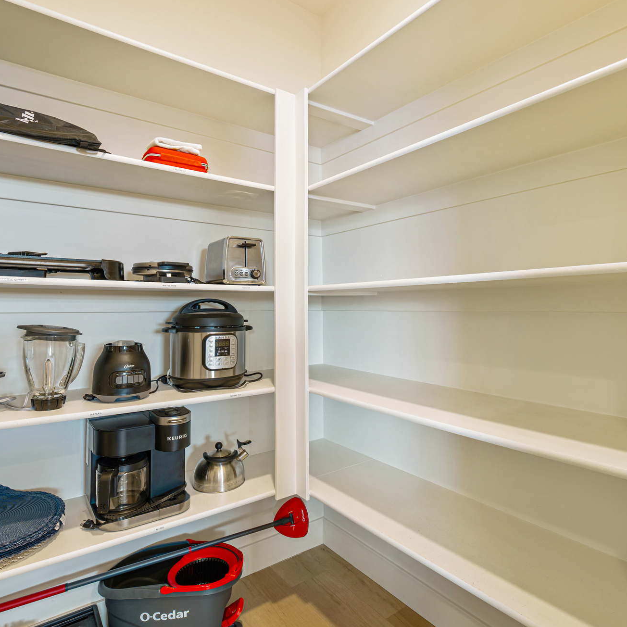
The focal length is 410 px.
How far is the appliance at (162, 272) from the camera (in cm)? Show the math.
Edge pixels: (131, 270), (192, 272)
Physical size: about 21.3 cm
Size in the image = sqrt((192 - 131)^2 + (272 - 270)^2) = 61 px
Depth = focal length * physical size / size in the image = 410 * 21.3 / 61 = 143.2 cm
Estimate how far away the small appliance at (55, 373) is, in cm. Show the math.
Edge pixels: (50, 325), (50, 409)
Physical size: about 25.2 cm
Size in the image = 409 - 325 = 84 px
Depth = focal length * physical size / size in the image = 410 * 25.2 / 84 = 123.0 cm
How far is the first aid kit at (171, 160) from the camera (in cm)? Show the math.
Edge pixels: (143, 154), (208, 167)
Physical size: about 22.6 cm
Size in the image = sqrt((208 - 143)^2 + (167 - 154)^2) = 66 px
Depth = focal length * physical size / size in the image = 410 * 22.6 / 66 = 140.4 cm
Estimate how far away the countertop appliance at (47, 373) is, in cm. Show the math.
Edge pixels: (50, 325), (50, 410)
Physical size: about 25.3 cm
Size in the image = 410 - 325 = 85 px
Depth = focal length * physical size / size in the image = 410 * 25.3 / 85 = 122.0 cm
